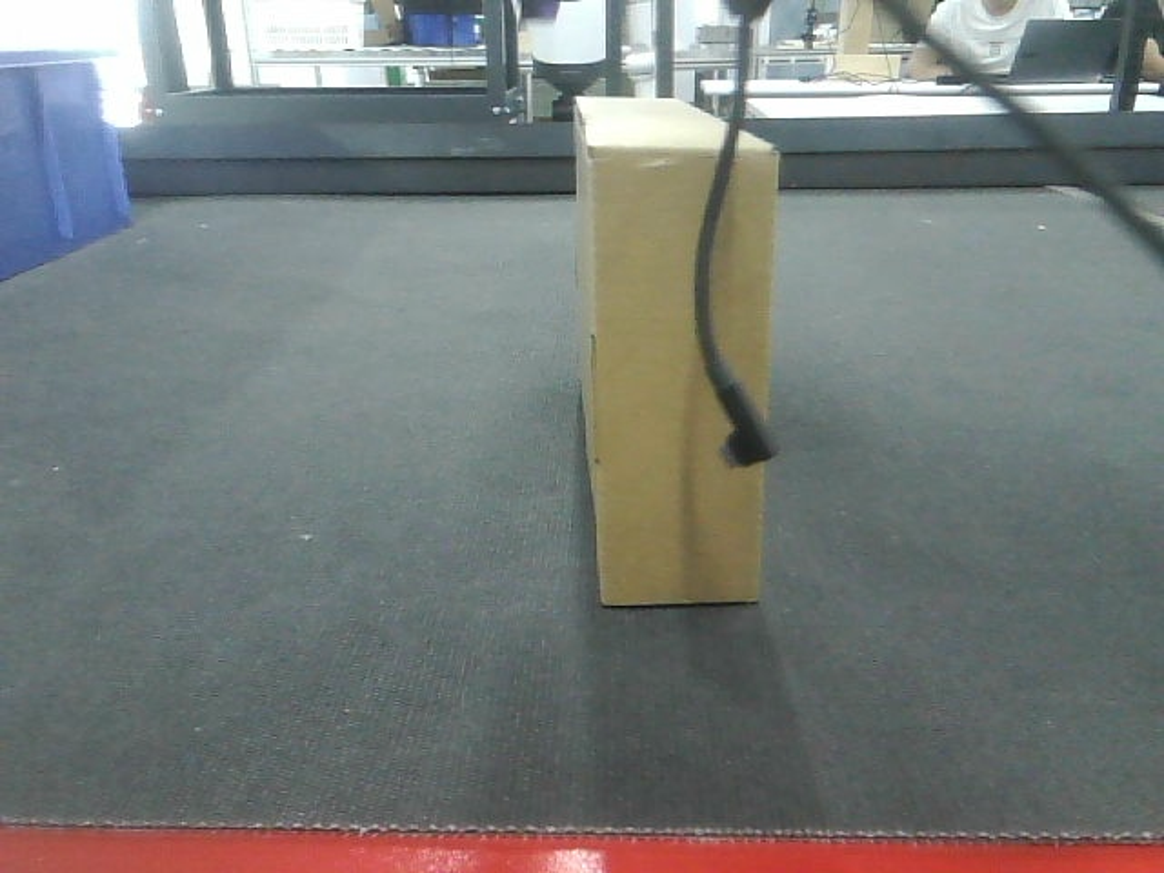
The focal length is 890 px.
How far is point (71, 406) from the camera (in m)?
0.501
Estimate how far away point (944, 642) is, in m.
0.294
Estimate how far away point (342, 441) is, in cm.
45.8
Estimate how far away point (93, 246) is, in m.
0.847
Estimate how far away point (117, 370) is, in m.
0.558
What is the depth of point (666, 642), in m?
0.297
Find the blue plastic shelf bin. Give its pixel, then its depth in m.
(64, 175), 0.797 m
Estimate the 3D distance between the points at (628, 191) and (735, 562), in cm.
12.6
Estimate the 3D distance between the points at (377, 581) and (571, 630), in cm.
8.1
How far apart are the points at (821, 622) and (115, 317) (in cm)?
57.6
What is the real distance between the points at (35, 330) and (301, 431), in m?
0.299
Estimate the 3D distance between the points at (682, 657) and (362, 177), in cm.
89.6
